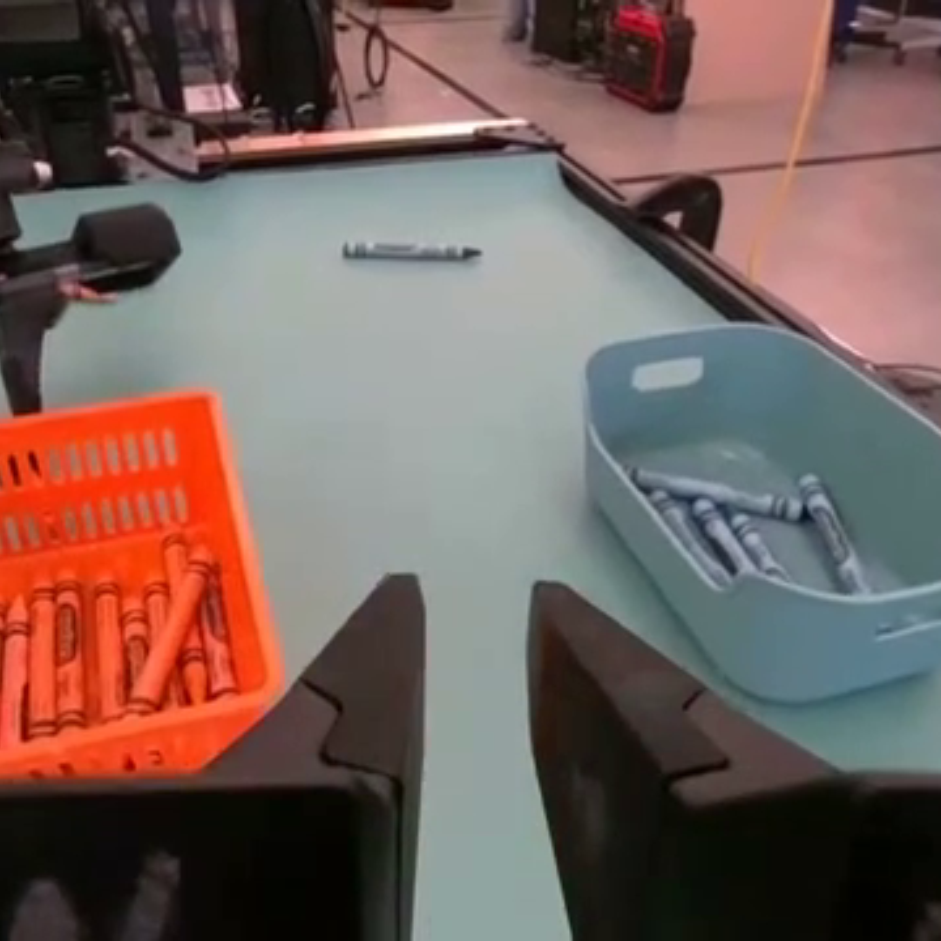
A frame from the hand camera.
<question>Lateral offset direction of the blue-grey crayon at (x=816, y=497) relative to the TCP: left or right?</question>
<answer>Right</answer>
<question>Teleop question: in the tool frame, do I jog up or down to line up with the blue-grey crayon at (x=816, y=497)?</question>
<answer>Down</answer>
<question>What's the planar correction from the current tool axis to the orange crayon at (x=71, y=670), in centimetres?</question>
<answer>Left: 11.7 cm and down: 9.7 cm</answer>
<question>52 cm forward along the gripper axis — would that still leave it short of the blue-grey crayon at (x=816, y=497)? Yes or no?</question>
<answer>No</answer>
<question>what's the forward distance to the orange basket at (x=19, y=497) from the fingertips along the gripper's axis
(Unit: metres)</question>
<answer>0.194 m</answer>
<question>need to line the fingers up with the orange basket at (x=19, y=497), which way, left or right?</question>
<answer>Left</answer>
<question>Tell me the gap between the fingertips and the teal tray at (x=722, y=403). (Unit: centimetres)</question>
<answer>29.2 cm</answer>
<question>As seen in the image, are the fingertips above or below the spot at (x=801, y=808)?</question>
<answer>Above</answer>
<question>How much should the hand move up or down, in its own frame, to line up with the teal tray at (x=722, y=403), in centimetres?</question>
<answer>Down: 4.4 cm</answer>
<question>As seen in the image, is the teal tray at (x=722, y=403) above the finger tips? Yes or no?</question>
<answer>Yes</answer>
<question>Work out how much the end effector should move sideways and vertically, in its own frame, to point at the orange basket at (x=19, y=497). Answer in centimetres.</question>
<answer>Left: 15.3 cm and down: 6.2 cm</answer>
